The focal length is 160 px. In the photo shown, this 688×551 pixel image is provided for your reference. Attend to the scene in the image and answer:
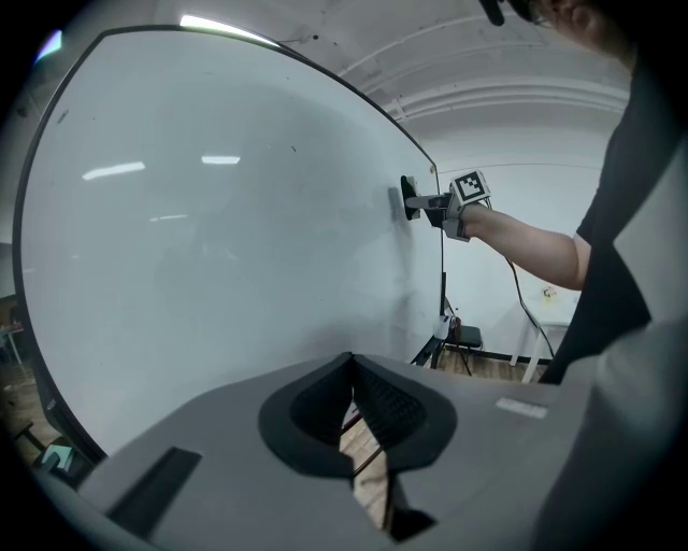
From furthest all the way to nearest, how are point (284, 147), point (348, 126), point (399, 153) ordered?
point (399, 153) > point (348, 126) > point (284, 147)

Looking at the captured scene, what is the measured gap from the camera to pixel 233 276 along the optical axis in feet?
0.592

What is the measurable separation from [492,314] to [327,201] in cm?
203.0

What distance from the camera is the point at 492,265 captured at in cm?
135.2

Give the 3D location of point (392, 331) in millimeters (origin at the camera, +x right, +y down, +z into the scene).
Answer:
(139, 171, 455)

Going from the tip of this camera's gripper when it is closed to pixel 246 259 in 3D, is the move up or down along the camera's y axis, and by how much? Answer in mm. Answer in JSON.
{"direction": "up", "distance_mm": 72}

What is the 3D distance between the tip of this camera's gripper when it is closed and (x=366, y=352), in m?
0.300

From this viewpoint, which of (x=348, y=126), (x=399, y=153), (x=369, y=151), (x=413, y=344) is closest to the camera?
(x=348, y=126)

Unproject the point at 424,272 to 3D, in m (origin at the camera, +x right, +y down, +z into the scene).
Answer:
(0.305, -0.005, 0.597)

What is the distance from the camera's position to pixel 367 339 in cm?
37.2

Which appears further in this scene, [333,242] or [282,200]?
[333,242]

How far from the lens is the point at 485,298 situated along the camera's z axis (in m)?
1.420

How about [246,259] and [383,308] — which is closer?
[246,259]

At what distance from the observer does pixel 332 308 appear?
0.294 m

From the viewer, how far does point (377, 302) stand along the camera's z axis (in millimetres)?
391

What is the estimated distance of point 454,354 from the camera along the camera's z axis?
1.603 metres

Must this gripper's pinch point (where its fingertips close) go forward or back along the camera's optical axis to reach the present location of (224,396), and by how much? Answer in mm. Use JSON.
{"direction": "back", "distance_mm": 57}

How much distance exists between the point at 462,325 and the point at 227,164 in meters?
2.158

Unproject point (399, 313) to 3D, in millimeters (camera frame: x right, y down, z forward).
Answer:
(163, 120, 473)

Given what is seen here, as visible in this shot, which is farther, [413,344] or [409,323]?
[413,344]

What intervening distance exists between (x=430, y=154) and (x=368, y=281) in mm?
2241

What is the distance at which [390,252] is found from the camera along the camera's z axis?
41.8 centimetres

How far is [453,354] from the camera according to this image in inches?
63.33

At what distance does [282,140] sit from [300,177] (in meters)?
0.067

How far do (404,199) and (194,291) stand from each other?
45.3 centimetres

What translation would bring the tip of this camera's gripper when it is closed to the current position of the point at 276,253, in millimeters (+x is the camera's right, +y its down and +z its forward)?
(-105, -83, 108)

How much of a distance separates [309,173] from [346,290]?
0.220 m
